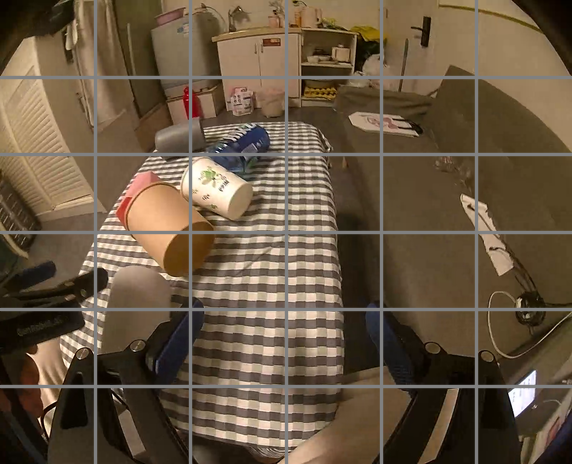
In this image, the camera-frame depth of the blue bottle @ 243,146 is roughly 30.8cm.
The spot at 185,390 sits 15.9cm from the camera.
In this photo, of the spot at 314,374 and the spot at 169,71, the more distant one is the spot at 169,71.
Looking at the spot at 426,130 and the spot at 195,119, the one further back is the spot at 426,130.
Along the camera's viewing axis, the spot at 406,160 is 71.1cm out.
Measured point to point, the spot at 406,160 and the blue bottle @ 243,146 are 68.0cm apart.
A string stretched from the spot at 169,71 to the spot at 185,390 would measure 218.6cm.
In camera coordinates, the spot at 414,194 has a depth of 59.9cm.
